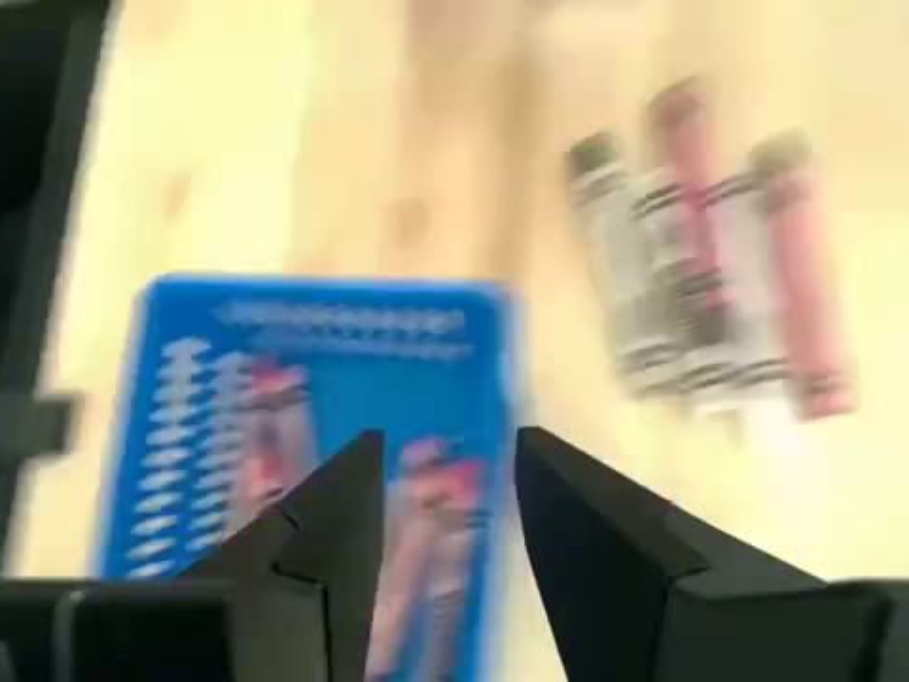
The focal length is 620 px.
The lateral offset of the pink crayon @ (779, 158) from the gripper fingertips is 115 millimetres to the right.
From the lens, the pink crayon @ (779, 158) is about 201 millimetres away.
